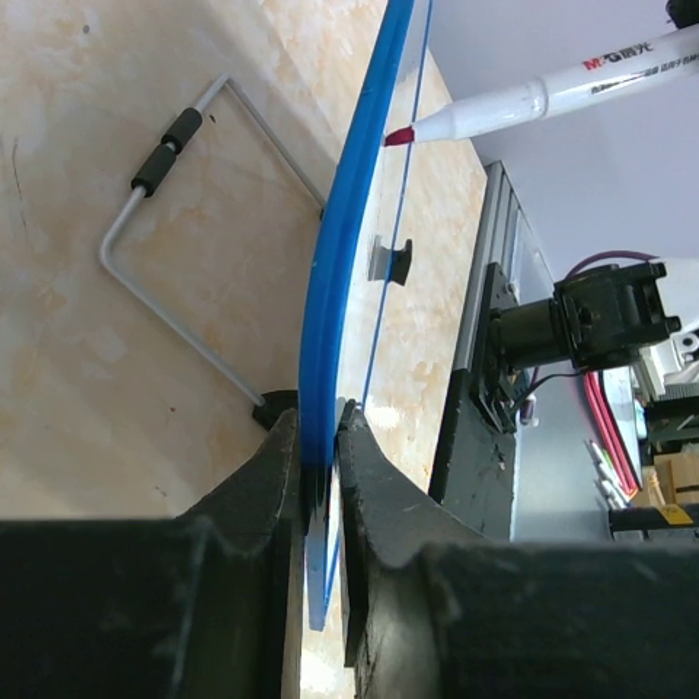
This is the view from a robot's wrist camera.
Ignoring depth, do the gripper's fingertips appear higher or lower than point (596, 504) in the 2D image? higher
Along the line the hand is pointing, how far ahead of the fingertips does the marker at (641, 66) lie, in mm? about 45 mm
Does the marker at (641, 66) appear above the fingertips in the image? yes
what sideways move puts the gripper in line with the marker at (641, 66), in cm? 6.9 cm to the right
